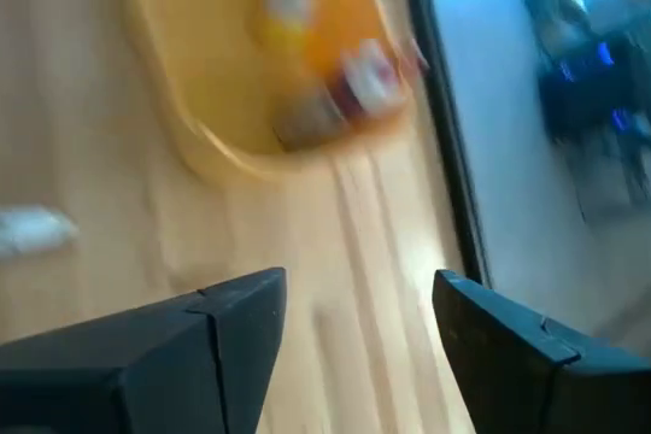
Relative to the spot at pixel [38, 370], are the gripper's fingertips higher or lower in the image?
In the image, the gripper's fingertips appear higher than the spot at pixel [38, 370].

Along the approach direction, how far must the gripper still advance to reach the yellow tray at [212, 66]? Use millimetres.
About 185mm along the axis.

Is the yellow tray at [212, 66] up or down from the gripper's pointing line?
You'd move up.

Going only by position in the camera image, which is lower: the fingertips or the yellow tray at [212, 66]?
In the camera image, the fingertips appear lower than the yellow tray at [212, 66].

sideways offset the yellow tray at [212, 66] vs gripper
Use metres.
Looks like 0.089m to the left.

